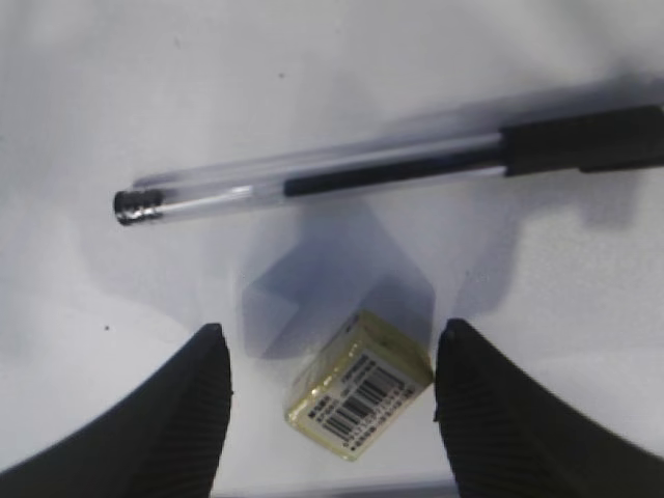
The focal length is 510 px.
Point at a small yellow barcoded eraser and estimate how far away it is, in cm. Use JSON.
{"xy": [360, 398], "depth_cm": 12.0}
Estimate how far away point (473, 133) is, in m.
0.106
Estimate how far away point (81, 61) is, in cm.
10.6
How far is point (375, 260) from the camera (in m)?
0.119
